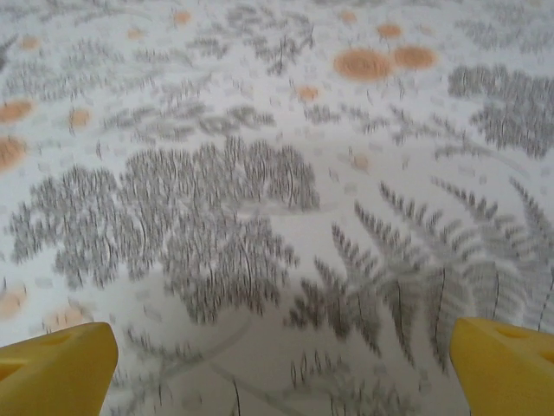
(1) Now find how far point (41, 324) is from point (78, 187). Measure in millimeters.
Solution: roughly 73 mm
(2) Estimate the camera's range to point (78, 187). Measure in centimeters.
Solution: About 18.0 cm from the camera.
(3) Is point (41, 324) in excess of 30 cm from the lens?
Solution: no
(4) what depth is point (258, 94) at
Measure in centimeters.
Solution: About 22.4 cm from the camera.
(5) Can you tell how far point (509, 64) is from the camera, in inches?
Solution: Looks like 9.7 in.
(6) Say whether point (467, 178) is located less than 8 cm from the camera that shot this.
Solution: no
